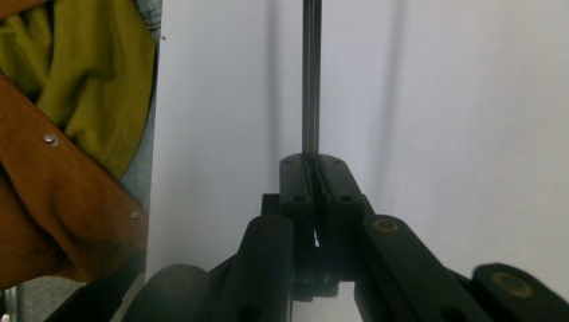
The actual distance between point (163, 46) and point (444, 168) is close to 173 millimetres.
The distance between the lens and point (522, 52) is 150 millimetres.
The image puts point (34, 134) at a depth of 208 millimetres.
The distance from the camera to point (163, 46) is 166 millimetres.
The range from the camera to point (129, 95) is 233 millimetres.
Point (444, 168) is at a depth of 160 millimetres.
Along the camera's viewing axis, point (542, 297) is 49 millimetres out.
